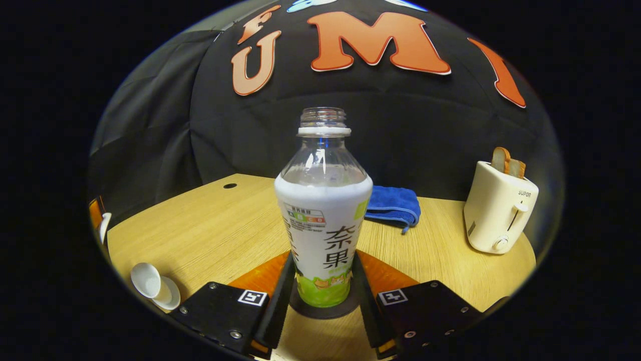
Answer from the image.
> Okay, pixel (257, 116) versus pixel (314, 253): which one's closer to the camera?
pixel (314, 253)
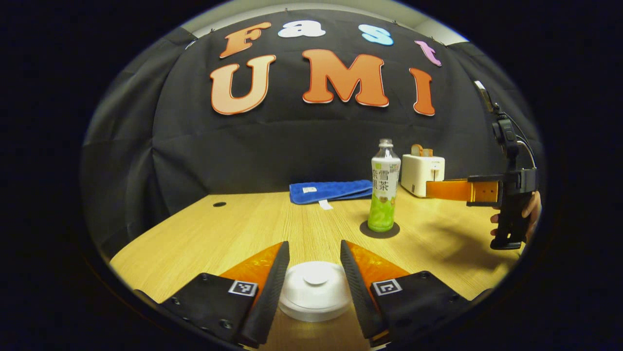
> Okay, pixel (390, 245) versus the coaster located at (380, 235): which one's closer to the camera?
pixel (390, 245)
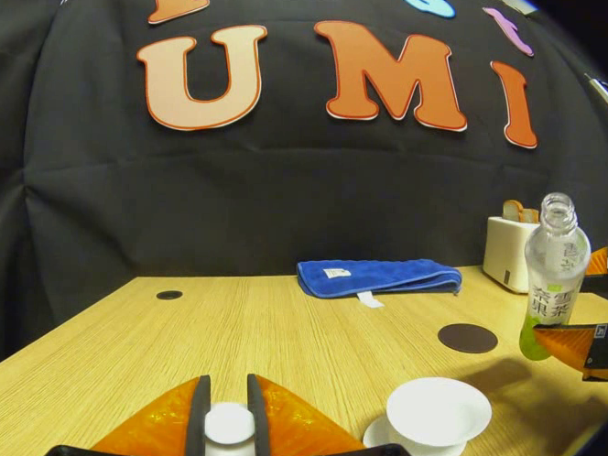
> Okay, the wooden table located at (188, 342) versus pixel (296, 275): which one's closer to the camera?
wooden table located at (188, 342)
